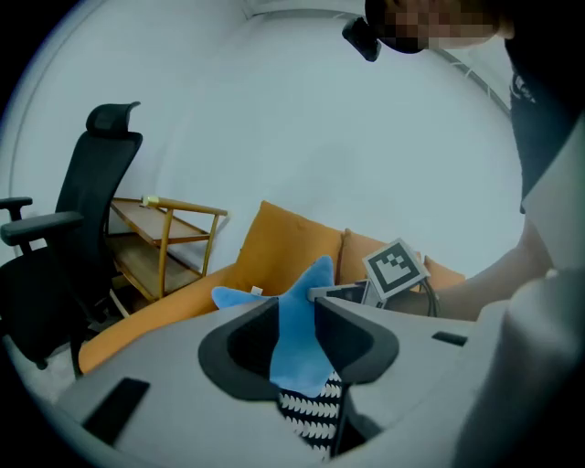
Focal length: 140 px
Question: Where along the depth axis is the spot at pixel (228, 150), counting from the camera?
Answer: Approximately 603 mm.

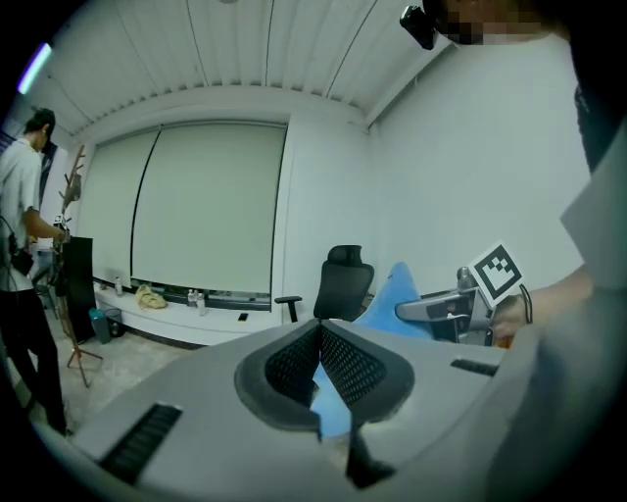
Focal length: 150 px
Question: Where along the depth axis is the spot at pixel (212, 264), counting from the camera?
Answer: Approximately 1259 mm.

